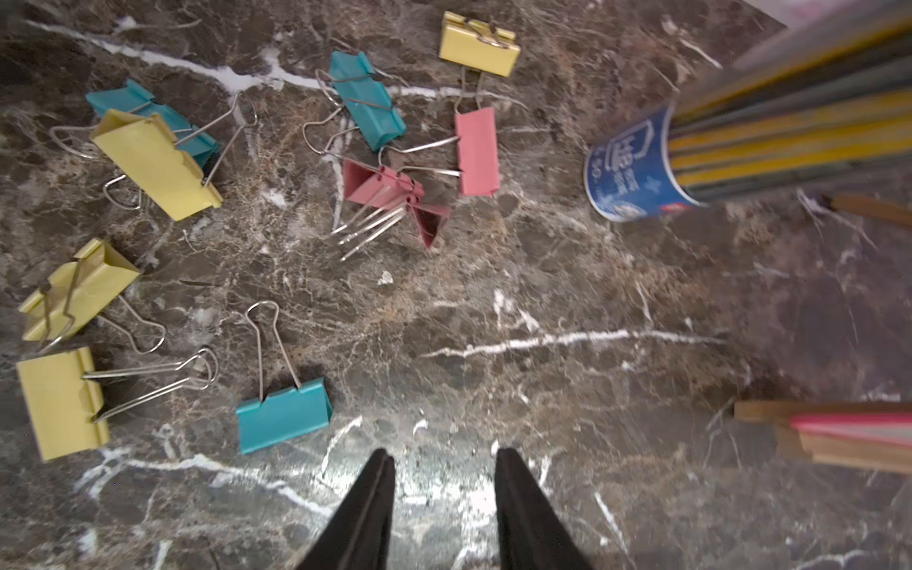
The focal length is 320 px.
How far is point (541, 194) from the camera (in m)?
0.242
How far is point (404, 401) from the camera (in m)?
0.224
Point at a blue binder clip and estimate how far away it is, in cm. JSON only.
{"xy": [292, 412], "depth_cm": 19.4}
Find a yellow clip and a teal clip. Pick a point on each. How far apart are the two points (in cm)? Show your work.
Yellow clip: pixel (486, 50), depth ≈ 21.1 cm
Teal clip: pixel (362, 91), depth ≈ 19.9 cm
Difference across the image ≈ 8.5 cm
Depth difference = 21.1 − 19.9 = 1.2 cm
Total distance = √(difference across the image² + depth difference²) = √(8.5² + 1.2²) = 8.6 cm
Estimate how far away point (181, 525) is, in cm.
19.6
